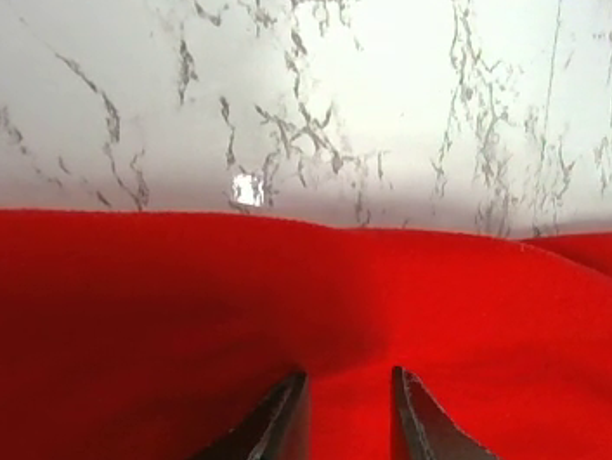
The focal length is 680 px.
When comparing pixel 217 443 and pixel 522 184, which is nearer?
pixel 217 443

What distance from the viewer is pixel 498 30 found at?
176mm

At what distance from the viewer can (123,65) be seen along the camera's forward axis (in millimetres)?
115

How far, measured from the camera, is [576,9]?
0.647ft

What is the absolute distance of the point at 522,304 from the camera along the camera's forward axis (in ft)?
0.617

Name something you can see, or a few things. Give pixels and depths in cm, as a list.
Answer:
- red cloth (47, 335): 10.8 cm

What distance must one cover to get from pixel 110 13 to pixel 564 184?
15.1cm

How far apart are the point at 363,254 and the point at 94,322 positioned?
5.9 centimetres

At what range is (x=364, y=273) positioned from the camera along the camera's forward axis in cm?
14.8

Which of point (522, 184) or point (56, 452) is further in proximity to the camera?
point (522, 184)

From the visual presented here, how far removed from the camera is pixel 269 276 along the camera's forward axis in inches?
5.20

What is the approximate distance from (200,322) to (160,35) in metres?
0.050

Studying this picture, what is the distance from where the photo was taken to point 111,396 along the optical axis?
0.387ft

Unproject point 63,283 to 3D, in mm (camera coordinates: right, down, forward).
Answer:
(-38, 9, 107)

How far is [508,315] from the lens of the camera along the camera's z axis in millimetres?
186

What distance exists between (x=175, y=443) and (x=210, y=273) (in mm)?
34

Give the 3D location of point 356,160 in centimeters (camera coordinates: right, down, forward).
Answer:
(1.1, -1.5, 15.2)
